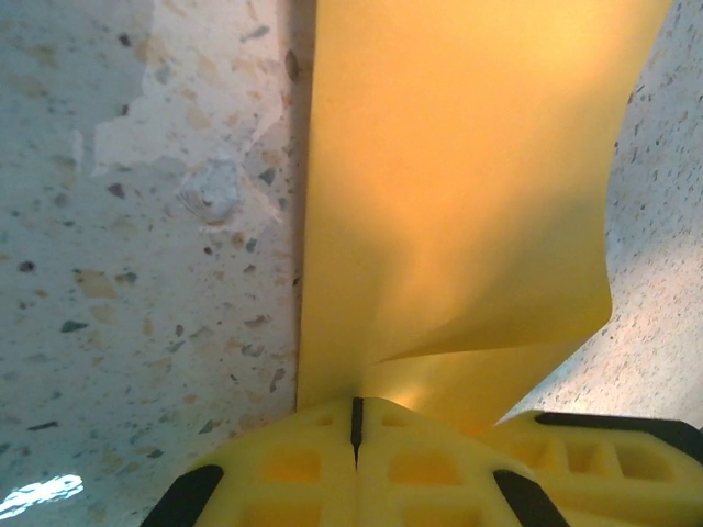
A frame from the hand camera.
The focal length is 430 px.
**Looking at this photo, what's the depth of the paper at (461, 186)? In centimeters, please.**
8.6

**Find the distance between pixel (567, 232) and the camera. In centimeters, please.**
11.9

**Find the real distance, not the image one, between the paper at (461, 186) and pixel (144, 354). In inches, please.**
2.5

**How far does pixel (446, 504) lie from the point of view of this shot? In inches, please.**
2.2

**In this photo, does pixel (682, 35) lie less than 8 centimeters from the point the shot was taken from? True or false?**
false

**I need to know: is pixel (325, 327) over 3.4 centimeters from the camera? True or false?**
true

